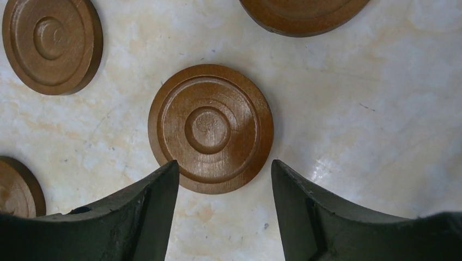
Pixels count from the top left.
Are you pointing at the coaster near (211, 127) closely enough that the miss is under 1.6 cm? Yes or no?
no
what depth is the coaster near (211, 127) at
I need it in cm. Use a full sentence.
The coaster near (211, 127) sits 20 cm from the camera.
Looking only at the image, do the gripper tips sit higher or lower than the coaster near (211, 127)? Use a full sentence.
The gripper tips are lower in the image.
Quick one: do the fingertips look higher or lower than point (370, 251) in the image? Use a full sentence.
The fingertips are higher in the image.
